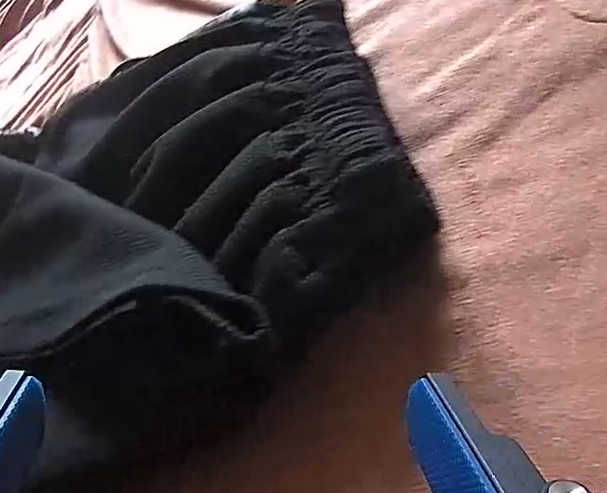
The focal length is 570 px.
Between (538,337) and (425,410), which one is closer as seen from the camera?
(425,410)

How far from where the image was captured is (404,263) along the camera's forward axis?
0.655 ft

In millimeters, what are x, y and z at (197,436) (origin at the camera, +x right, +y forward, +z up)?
(-36, 196, -67)

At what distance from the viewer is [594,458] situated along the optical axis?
13.6 centimetres

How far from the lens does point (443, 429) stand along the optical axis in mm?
100

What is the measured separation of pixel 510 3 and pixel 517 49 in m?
0.033

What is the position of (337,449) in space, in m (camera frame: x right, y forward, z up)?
(0.012, 0.175, -0.063)

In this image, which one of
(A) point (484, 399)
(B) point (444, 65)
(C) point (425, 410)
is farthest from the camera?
(B) point (444, 65)

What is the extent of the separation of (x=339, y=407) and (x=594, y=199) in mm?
107

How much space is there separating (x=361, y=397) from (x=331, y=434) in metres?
0.015

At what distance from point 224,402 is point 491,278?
9.6cm

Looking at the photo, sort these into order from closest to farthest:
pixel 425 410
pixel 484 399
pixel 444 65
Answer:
pixel 425 410 < pixel 484 399 < pixel 444 65

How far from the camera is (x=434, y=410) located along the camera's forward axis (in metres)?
0.105

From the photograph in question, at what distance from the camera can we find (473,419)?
0.099 metres

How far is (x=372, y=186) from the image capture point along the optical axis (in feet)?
0.575

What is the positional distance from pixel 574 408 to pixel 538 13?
0.169 meters

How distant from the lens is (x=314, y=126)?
0.668 ft

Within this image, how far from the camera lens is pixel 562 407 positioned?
0.148m

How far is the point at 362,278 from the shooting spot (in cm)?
18.0

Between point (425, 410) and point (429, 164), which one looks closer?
point (425, 410)

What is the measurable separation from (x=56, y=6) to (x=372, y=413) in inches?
24.86

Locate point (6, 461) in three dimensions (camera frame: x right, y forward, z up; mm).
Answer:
(-52, 90, -39)
